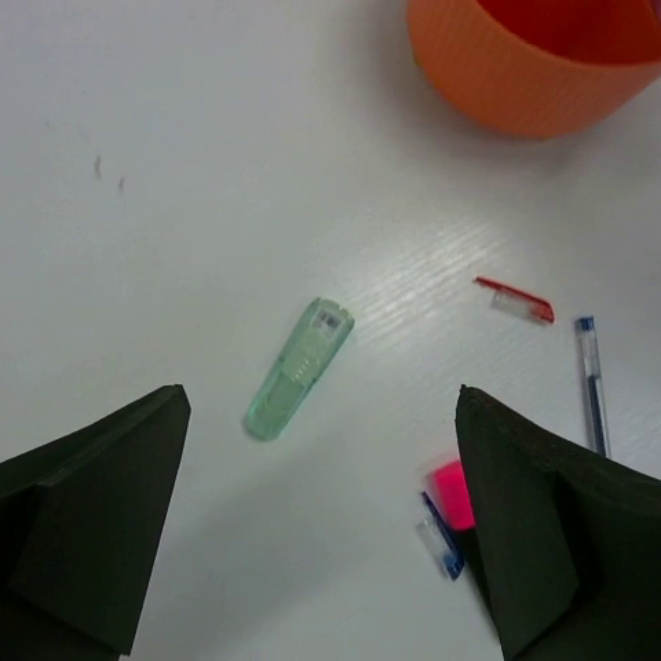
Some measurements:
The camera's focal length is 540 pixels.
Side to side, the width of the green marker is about 2.4 centimeters.
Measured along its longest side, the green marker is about 8.7 centimeters.
